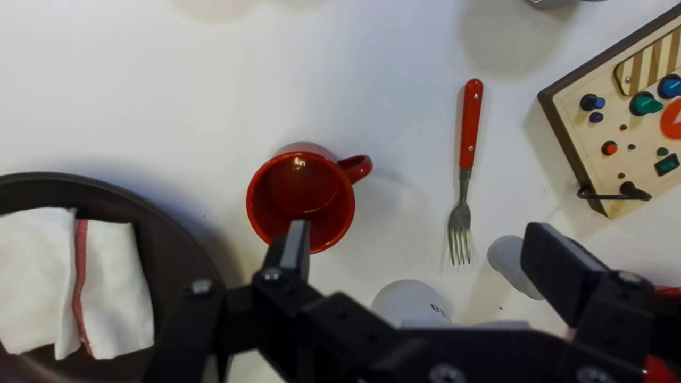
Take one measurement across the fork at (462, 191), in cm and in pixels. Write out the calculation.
True span ≈ 20.2 cm
Edge pixels: (457, 264), (470, 80)
Apparent span = √((470 - 457)² + (264 - 80)²) = 184 px
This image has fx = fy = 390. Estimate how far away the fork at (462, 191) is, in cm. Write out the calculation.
Distance = focal length · true span / apparent span = 390 · 20.2 / 184 = 42.8 cm
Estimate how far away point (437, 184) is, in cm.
41.4
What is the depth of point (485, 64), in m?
0.38
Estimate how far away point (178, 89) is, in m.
0.37
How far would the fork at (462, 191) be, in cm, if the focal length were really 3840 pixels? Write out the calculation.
Distance = focal length · true span / apparent span = 3840 · 20.2 / 184 = 421.6 cm
